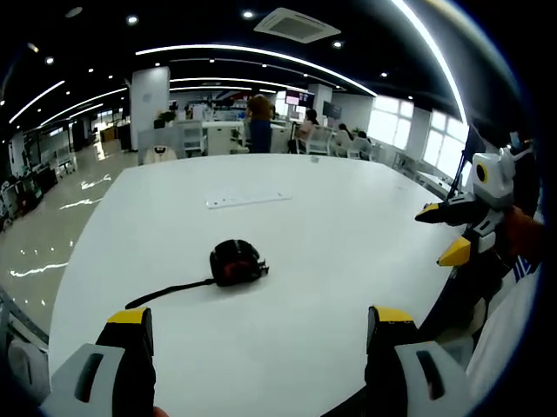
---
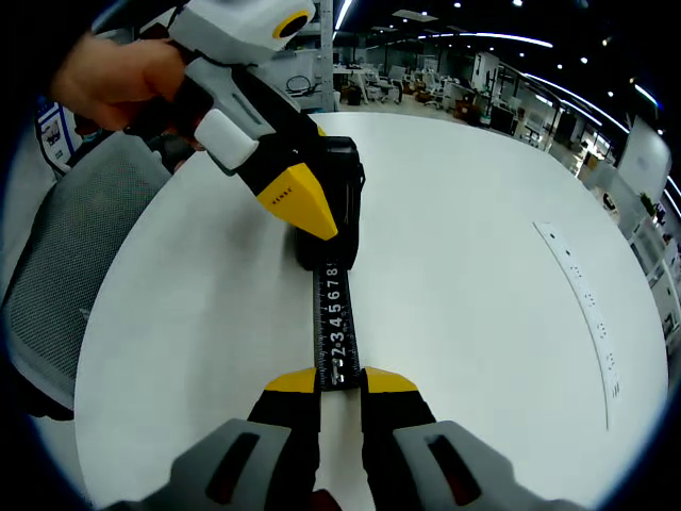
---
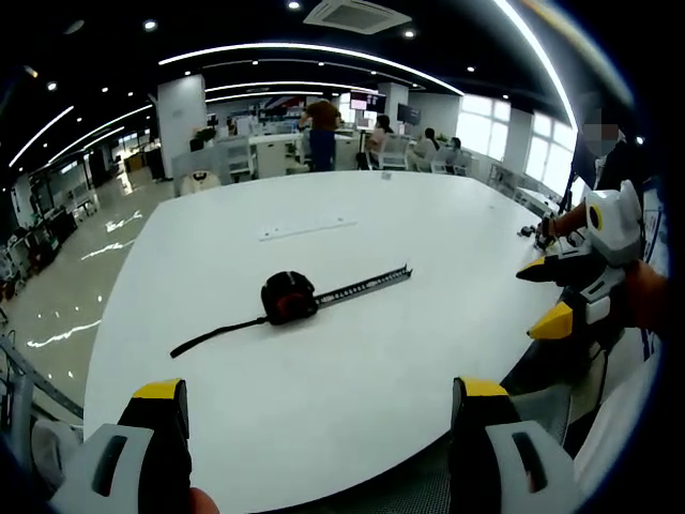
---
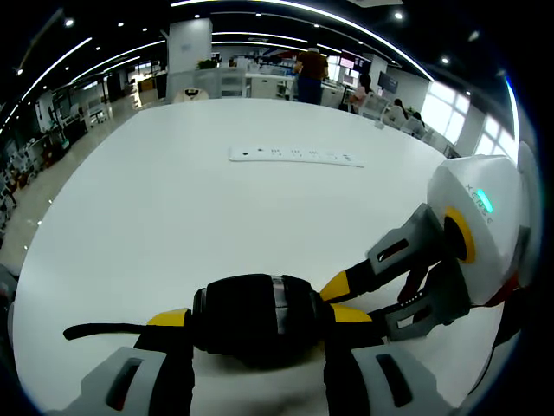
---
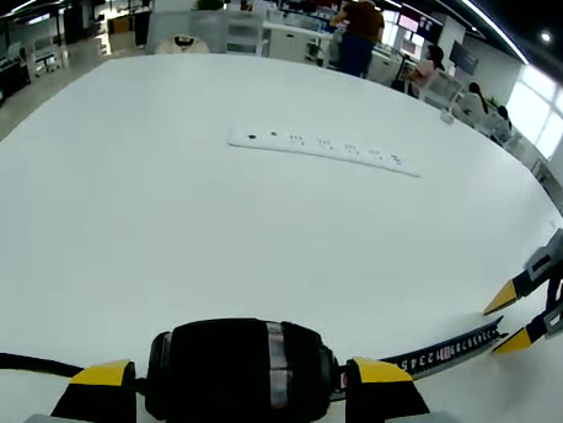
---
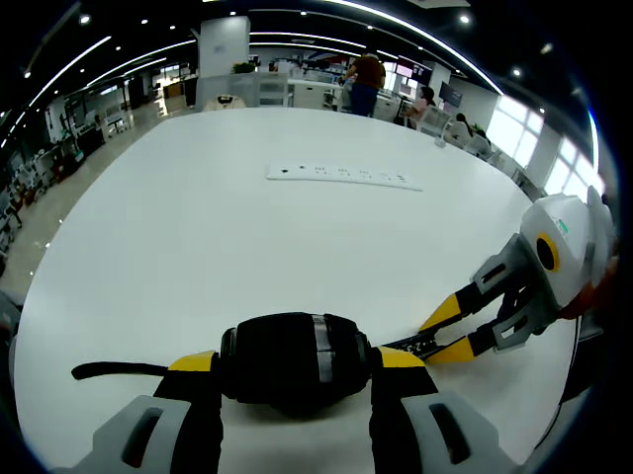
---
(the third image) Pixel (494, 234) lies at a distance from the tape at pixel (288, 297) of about 83 centimetres.
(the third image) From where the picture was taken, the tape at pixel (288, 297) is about 34 centimetres away.
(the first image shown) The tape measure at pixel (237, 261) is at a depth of 29 centimetres.
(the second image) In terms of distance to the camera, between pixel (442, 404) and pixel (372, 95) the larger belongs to pixel (372, 95).
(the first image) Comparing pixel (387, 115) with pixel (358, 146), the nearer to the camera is pixel (358, 146).
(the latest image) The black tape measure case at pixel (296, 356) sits 7 centimetres from the camera.
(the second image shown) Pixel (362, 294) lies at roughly 16 centimetres from the camera.
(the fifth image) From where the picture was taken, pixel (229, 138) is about 33 centimetres away.
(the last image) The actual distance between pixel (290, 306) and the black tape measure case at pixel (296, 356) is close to 11 centimetres.
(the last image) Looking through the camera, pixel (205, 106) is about 104 centimetres away.
